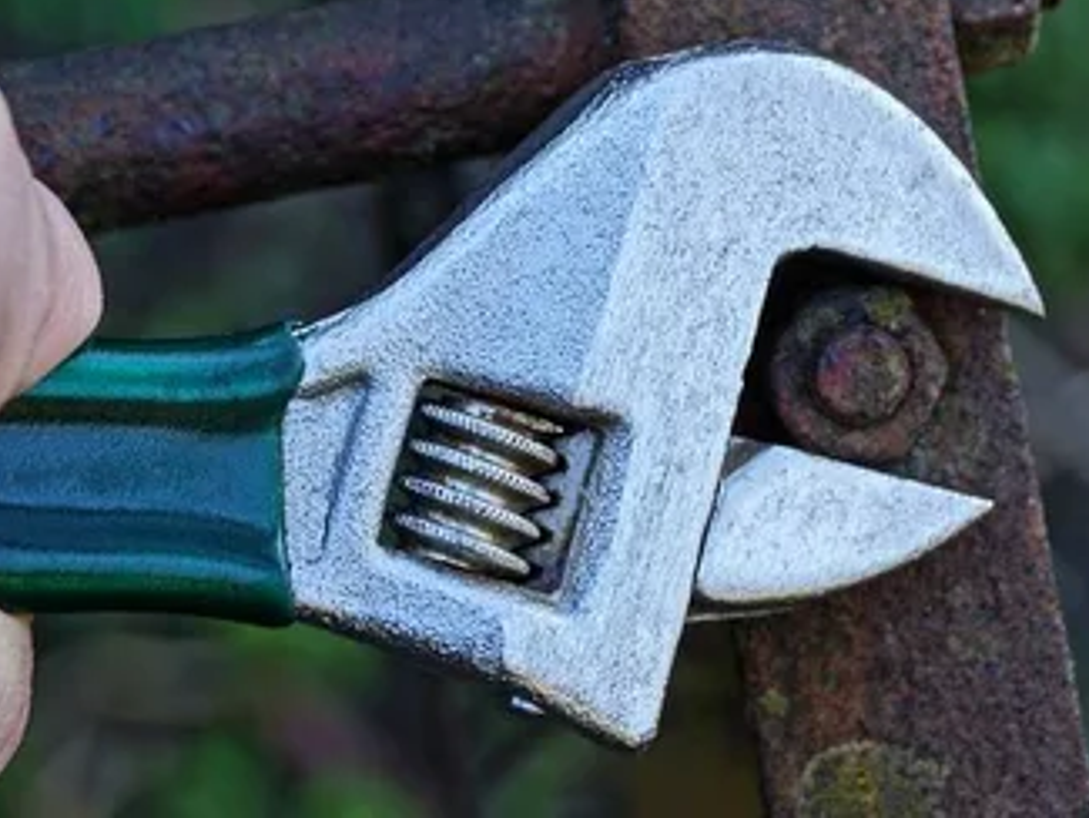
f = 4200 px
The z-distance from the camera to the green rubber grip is 22 inches.
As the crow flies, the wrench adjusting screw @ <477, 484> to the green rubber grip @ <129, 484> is 2 inches.
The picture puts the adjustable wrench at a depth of 22 inches.
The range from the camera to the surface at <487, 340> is 22 inches.
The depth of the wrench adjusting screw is 22 inches.
